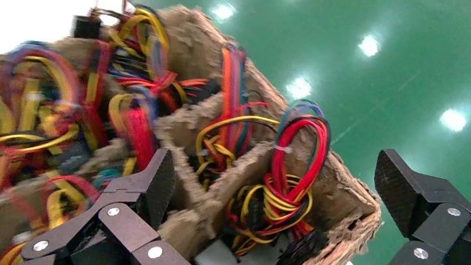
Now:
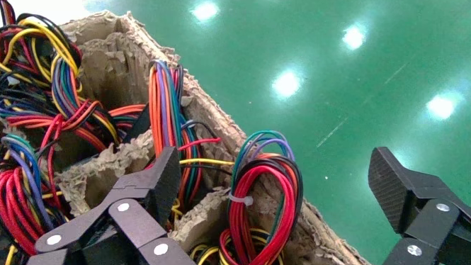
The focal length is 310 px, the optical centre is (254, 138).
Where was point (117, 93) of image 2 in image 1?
[180, 70]
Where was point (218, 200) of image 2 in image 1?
[265, 149]
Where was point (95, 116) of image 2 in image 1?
[173, 84]
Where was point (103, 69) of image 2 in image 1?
[173, 50]
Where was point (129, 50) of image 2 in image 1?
[196, 37]
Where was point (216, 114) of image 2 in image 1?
[266, 86]
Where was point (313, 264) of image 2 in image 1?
[334, 197]
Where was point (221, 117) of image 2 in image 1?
[270, 88]
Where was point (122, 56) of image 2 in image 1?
[189, 41]
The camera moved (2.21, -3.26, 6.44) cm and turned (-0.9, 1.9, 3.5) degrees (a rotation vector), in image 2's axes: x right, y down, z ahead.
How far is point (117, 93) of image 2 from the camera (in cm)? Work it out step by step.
In image 1: (180, 70)
Lens distortion: small
Corrected for the turn = (180, 70) rotated by (0.9, -1.9, -3.5) degrees = (165, 69)
Disparity in x = 165 - 117 = 48 px
Pixels from centre = 165 - 254 = -89 px
Depth = (focal length * move right - pixels from centre * move ahead) / disparity = (310 * 2.21 - (-89) * 6.44) / 48 = (685.1 - (-573.16)) / 48 = 1258.26 / 48 = 26.2 cm
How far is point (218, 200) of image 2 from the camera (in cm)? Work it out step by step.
In image 1: (265, 149)
Lens distortion: small
Corrected for the turn = (265, 149) rotated by (0.9, -1.9, -3.5) degrees = (255, 144)
Disparity in y = 144 - 200 = -56 px
Pixels from centre = 144 - 138 = 6 px
Depth = (focal length * move down - pixels from centre * move ahead) / disparity = (310 * (-3.26) - 6 * 6.44) / (-56) = (-1010.6 - 38.64) / (-56) = -1049.24 / (-56) = 18.7 cm
